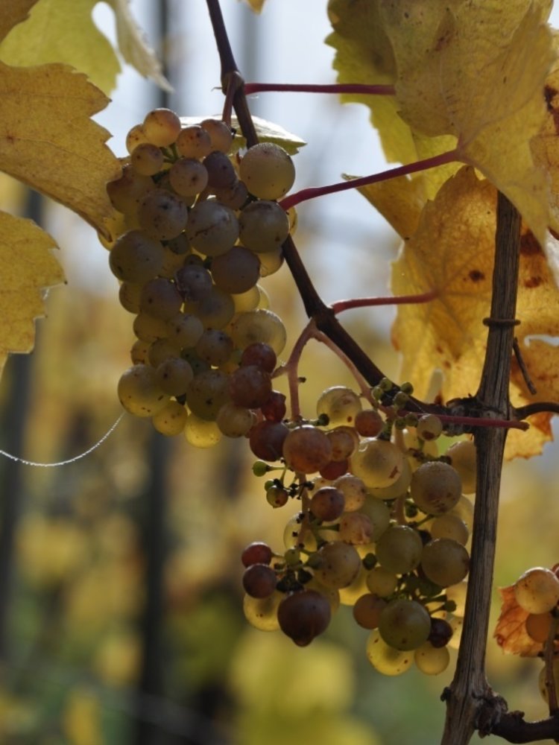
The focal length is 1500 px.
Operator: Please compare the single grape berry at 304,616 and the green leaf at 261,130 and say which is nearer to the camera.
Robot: The single grape berry.
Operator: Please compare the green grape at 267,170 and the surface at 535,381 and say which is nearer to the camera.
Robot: The green grape at 267,170.
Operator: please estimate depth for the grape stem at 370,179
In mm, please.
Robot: 419 mm.
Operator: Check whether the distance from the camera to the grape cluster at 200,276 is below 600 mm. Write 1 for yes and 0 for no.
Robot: 1
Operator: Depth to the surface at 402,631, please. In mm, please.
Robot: 392 mm.
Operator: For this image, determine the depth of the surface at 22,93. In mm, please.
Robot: 407 mm.
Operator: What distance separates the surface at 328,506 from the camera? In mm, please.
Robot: 376 mm.
